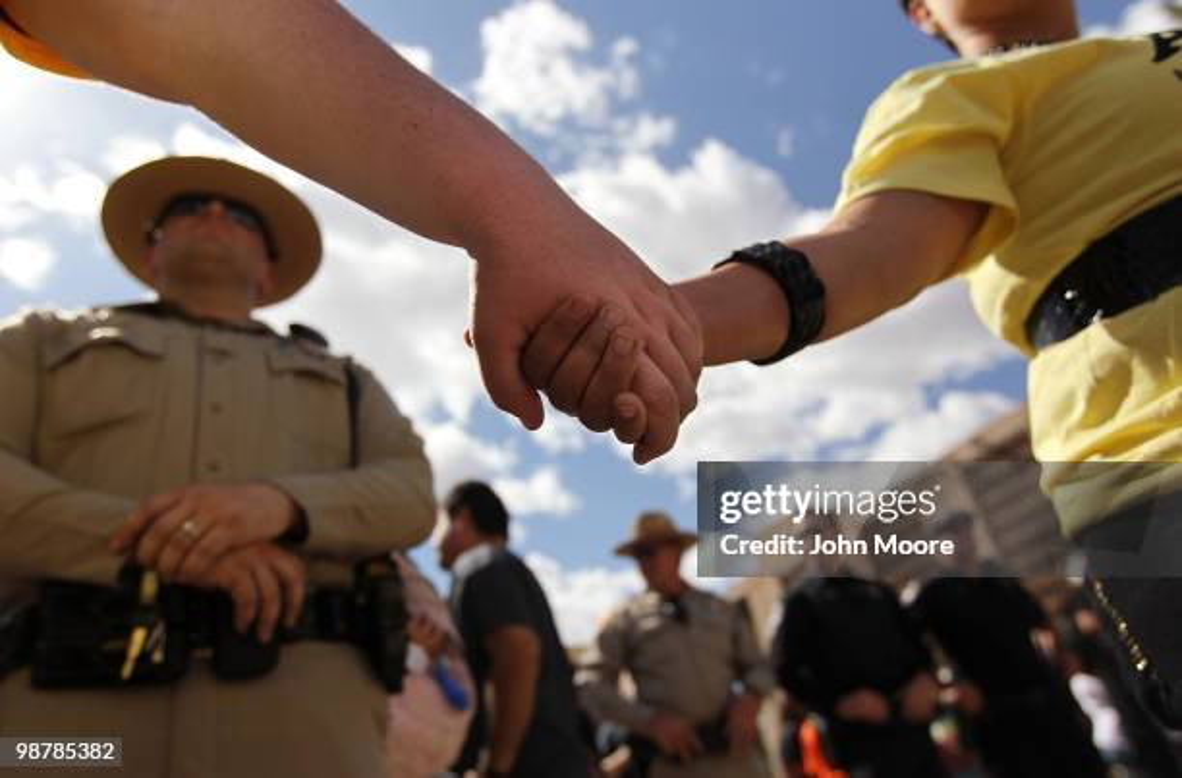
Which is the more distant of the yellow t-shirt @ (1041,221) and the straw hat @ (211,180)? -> The straw hat.
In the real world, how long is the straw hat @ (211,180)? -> 0.34 m.
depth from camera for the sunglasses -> 1.81 m.
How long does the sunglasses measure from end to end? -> 0.15 m.
